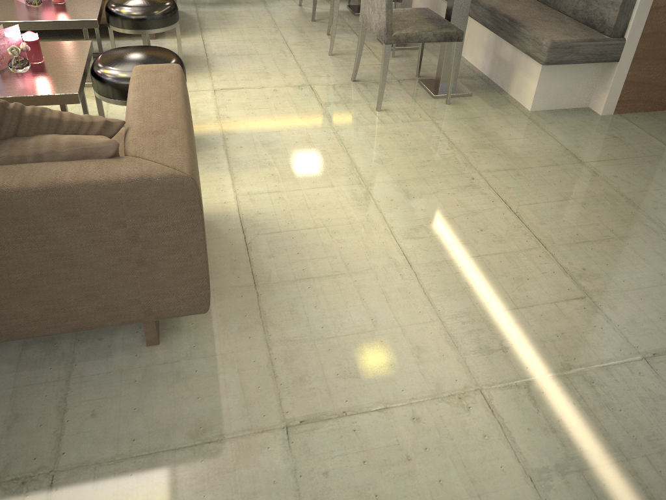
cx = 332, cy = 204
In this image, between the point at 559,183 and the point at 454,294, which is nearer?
the point at 454,294

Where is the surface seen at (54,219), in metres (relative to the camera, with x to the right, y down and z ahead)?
(-0.69, 0.04, 1.42)

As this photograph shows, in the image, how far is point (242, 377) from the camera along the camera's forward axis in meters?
1.71

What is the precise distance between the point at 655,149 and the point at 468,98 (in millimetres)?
1059

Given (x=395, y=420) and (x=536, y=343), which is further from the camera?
(x=536, y=343)

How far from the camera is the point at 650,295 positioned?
2102 mm

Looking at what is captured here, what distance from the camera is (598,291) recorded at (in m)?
2.11

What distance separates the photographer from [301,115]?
10.5 feet

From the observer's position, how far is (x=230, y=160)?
2758 mm

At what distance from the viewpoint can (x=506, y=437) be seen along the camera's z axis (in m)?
1.58

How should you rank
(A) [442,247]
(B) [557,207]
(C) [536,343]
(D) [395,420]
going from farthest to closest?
(B) [557,207] > (A) [442,247] > (C) [536,343] > (D) [395,420]

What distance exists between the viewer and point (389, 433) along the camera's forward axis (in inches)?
62.0

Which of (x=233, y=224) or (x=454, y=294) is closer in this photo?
(x=454, y=294)

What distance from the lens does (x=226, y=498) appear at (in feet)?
4.61

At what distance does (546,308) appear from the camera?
202cm

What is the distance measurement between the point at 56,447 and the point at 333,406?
2.41ft

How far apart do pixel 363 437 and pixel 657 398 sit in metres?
0.90

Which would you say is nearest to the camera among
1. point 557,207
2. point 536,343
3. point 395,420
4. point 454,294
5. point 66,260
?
point 66,260

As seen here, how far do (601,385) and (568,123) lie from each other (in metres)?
1.93

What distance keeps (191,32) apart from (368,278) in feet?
9.61

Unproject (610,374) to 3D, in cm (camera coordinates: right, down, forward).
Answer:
(86, 53, 179)

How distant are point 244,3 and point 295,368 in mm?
4013

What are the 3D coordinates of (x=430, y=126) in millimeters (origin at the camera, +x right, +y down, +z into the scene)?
(536, -430, 3170)
